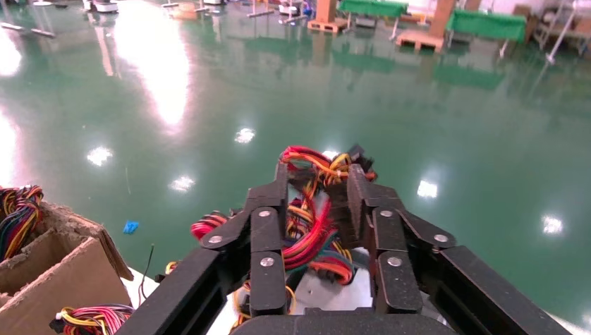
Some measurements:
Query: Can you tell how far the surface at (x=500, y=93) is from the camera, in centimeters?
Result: 376.9 centimeters
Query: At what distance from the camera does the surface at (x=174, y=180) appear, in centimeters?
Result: 193.1 centimeters
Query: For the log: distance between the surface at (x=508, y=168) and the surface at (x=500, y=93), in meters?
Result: 1.878 meters
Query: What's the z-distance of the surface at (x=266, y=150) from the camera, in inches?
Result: 90.8 inches
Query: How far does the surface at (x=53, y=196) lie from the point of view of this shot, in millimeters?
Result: 1728 millimeters
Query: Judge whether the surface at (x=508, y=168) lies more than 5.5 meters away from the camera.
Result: no
